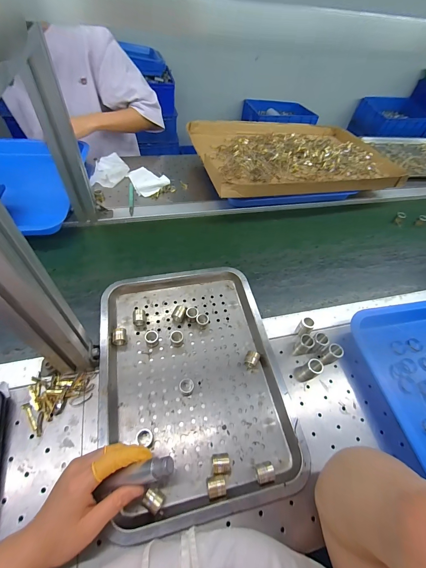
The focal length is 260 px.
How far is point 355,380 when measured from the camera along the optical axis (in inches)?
16.62

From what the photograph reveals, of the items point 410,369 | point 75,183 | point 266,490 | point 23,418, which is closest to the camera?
point 266,490

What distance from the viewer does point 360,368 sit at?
0.420 metres

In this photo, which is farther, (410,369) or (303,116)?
(303,116)

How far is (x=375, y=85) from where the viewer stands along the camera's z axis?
1.917 metres

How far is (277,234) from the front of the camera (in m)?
0.601

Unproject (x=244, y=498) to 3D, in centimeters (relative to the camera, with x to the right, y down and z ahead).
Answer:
(3.6, 24.5, 29.6)

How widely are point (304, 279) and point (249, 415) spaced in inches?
11.39

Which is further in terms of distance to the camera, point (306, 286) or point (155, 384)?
point (306, 286)

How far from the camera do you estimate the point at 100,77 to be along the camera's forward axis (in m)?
0.678

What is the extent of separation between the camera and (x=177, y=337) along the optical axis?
1.322ft

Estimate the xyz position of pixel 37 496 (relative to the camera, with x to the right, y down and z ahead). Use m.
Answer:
(-0.198, 0.239, 0.292)

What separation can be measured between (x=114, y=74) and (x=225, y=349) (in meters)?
0.763

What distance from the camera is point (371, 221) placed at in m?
0.660

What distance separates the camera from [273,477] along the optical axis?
31.1cm

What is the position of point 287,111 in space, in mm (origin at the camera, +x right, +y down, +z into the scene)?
(536, -1245, 1876)

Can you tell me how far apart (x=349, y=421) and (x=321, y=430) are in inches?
1.88

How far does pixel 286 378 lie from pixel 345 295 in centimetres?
22.2

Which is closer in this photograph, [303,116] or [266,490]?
[266,490]

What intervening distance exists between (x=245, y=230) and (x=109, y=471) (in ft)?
1.641

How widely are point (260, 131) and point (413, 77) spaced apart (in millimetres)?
2147

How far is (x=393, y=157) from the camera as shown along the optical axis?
0.892 metres

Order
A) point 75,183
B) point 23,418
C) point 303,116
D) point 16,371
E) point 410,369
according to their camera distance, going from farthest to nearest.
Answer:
1. point 303,116
2. point 75,183
3. point 410,369
4. point 16,371
5. point 23,418
